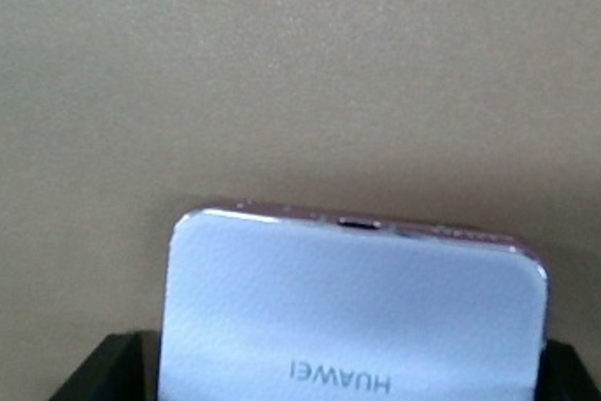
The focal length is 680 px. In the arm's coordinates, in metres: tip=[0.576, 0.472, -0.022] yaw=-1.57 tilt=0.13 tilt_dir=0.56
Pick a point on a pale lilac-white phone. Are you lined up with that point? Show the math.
Pale lilac-white phone: pixel (353, 389)
Spot straight below the gripper: (345, 356)
Offset right in the picture ≈ 0.007 m
Offset up in the picture ≈ 0.008 m (measured parallel to the ground, though from here the point appears below the landing spot)
Picture right, in the arm's axes = (cos(yaw), sin(yaw)) = (cos(-1.57), sin(-1.57)) = (0.001, -1.000)
Picture up, in the arm's axes = (-sin(yaw), cos(yaw)) = (1.000, 0.001)
Move = offset right × picture right + offset up × picture up = 0.007 × (0.001, -1.000) + 0.008 × (1.000, 0.001) = (0.008, -0.007) m
New position = tip + move = (0.576, 0.472) + (0.008, -0.007) = (0.584, 0.465) m
Length of the move = √(0.008² + (-0.007)²) = 0.011 m
Lined up (within 0.02 m)? 0.011 < 0.02, so yes
